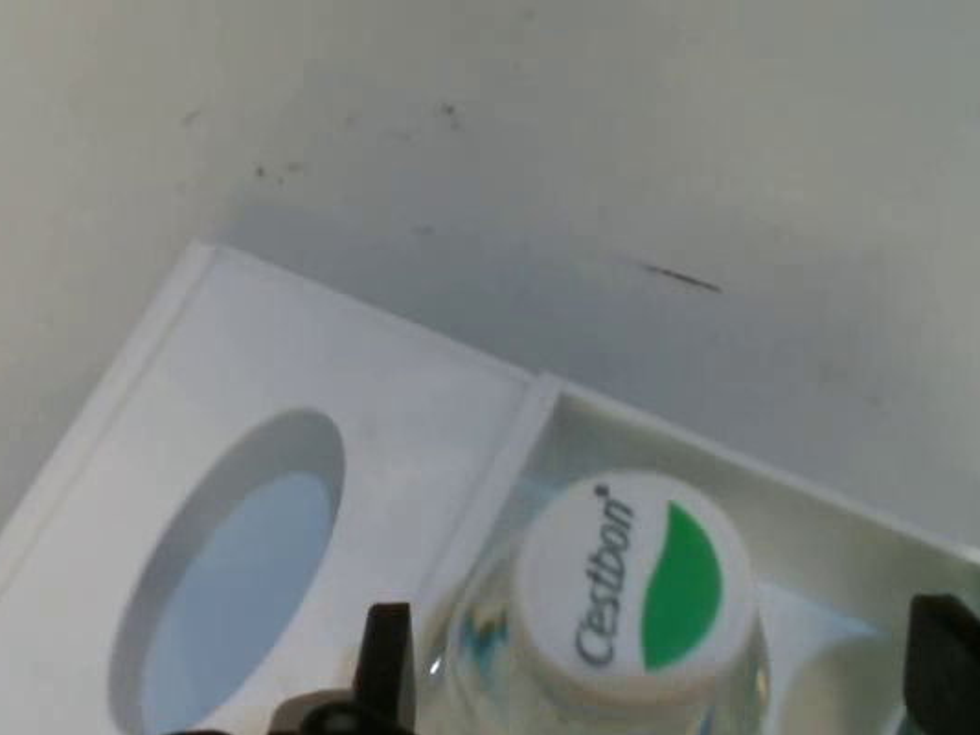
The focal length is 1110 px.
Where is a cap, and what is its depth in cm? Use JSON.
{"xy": [631, 579], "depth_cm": 14.9}
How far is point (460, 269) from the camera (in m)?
0.383
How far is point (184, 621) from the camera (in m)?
0.327
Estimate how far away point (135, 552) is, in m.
0.272
